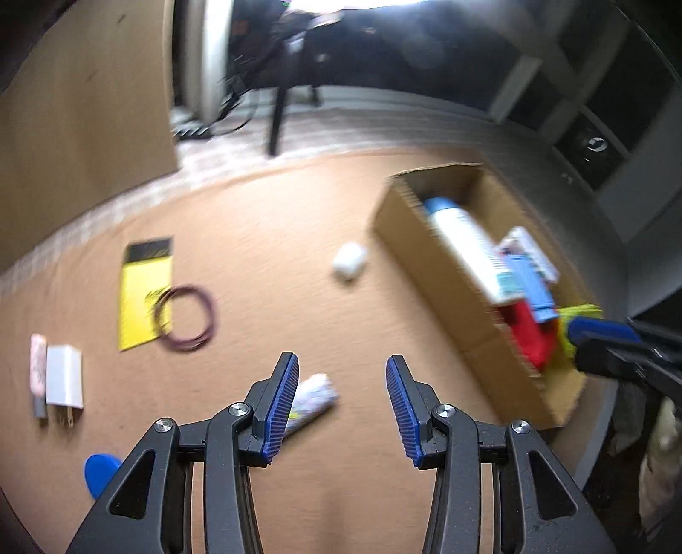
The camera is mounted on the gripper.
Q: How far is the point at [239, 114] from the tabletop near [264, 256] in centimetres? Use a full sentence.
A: The real-world distance between the point at [239, 114] and the tabletop near [264, 256] is approximately 27 centimetres.
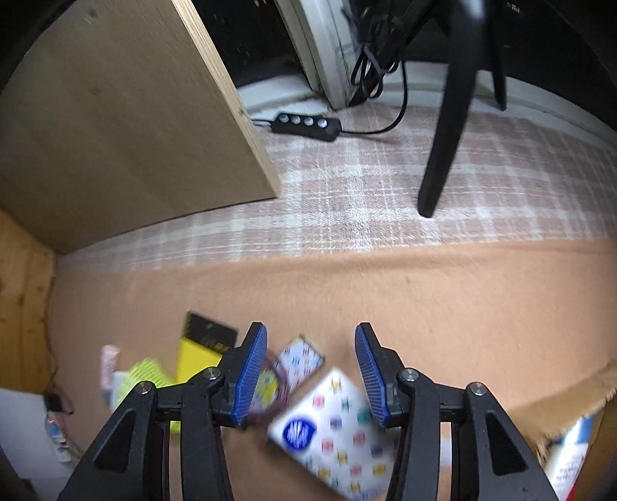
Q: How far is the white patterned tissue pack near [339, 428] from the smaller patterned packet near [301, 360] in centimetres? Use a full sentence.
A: The real-world distance between the white patterned tissue pack near [339, 428] and the smaller patterned packet near [301, 360] is approximately 5 centimetres.
